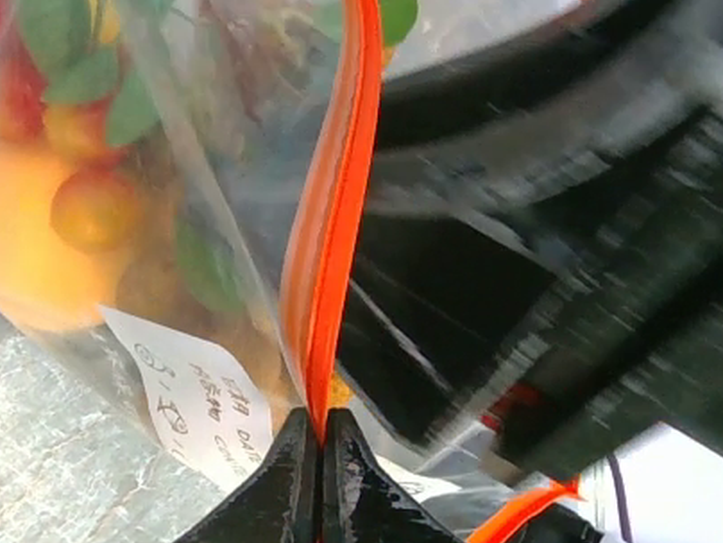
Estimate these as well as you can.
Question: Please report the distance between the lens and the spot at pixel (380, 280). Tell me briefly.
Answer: Close to 14.5 centimetres.

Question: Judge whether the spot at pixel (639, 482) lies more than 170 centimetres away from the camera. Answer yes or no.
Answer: No

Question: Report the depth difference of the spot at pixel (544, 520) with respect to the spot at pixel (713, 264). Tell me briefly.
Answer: It's 37.2 centimetres farther away.

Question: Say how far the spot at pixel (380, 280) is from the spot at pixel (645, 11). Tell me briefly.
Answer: Just about 6.7 centimetres.

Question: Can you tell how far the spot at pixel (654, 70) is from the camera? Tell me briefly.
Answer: About 8.9 centimetres.

